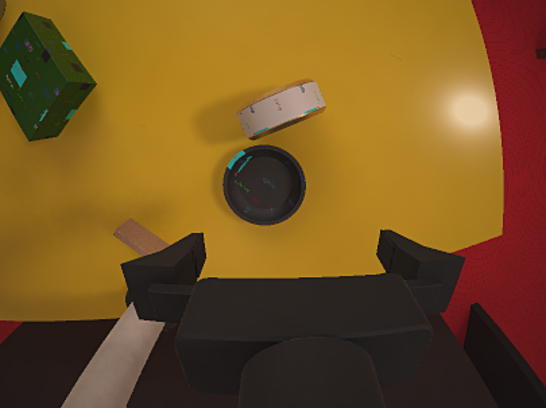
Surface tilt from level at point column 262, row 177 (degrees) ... 0
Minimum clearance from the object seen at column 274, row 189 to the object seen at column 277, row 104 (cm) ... 1
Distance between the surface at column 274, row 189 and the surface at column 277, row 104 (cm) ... 13
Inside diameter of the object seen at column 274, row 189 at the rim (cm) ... 8
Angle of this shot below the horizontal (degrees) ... 73
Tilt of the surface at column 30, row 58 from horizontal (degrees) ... 0
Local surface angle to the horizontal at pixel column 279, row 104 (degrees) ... 0
